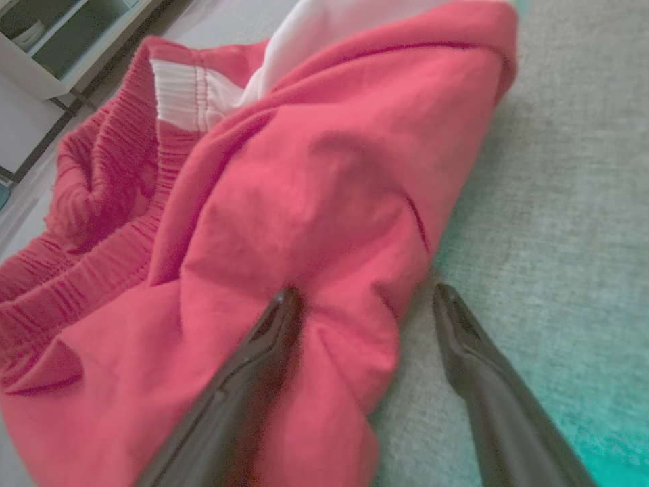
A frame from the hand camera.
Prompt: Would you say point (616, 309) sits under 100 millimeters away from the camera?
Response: Yes

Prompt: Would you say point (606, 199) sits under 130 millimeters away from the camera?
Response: Yes

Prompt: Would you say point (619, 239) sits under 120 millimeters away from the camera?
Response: Yes

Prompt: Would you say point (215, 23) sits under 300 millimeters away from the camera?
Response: No

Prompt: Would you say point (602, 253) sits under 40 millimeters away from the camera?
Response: No

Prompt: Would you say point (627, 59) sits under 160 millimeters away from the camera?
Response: Yes

